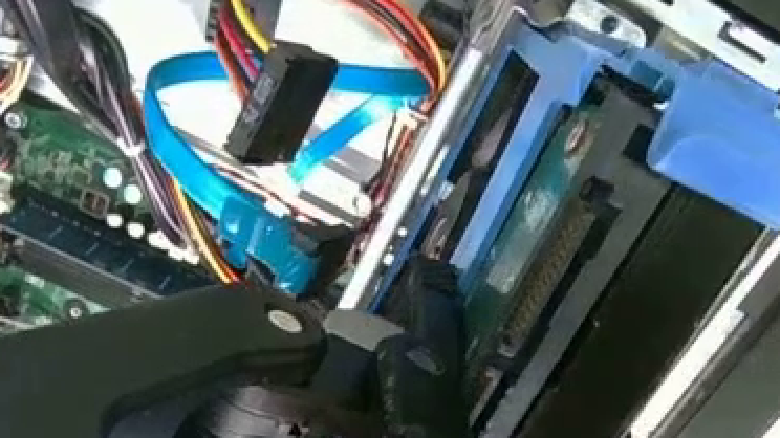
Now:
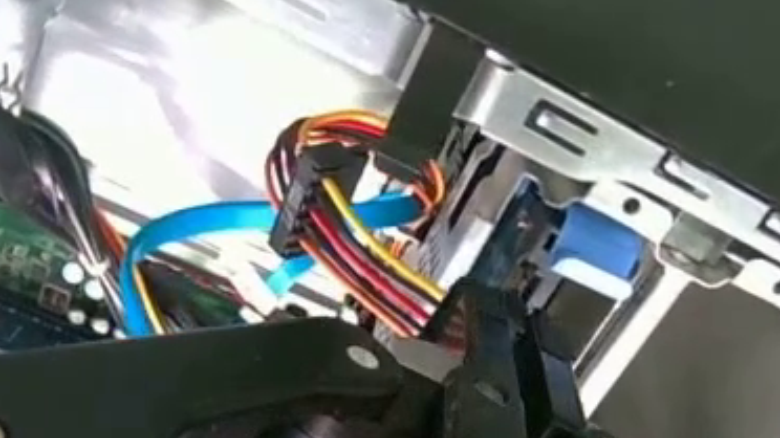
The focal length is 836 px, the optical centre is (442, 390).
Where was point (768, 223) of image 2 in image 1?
[728, 31]
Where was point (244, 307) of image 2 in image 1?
[269, 198]
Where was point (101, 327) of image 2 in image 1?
[136, 231]
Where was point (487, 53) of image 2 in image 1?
out of view
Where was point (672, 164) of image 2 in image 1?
out of view
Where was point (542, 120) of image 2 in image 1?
out of view
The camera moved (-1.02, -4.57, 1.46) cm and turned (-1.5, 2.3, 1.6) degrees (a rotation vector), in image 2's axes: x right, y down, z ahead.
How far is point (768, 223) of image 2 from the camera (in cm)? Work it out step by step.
In image 1: (728, 31)
Lens distortion: small
Corrected for the turn = (728, 31) rotated by (1.5, -2.3, -1.6) degrees = (684, 2)
Disparity in y = 2 - 223 = -221 px
Pixels from centre = 2 - 390 = -388 px
Depth = (focal length * move down - pixels from centre * move ahead) / disparity = (836 * (-4.57) - (-388) * 1.46) / (-221) = (-3820.52 - (-566.48)) / (-221) = -3254.04 / (-221) = 14.7 cm
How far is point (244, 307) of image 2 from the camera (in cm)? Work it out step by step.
In image 1: (269, 198)
Lens distortion: small
Corrected for the turn = (269, 198) rotated by (1.5, -2.3, -1.6) degrees = (227, 178)
Disparity in y = 178 - 307 = -129 px
Pixels from centre = 178 - 390 = -212 px
Depth = (focal length * move down - pixels from centre * move ahead) / disparity = (836 * (-4.57) - (-212) * 1.46) / (-129) = (-3820.52 - (-309.52)) / (-129) = -3511 / (-129) = 27.2 cm
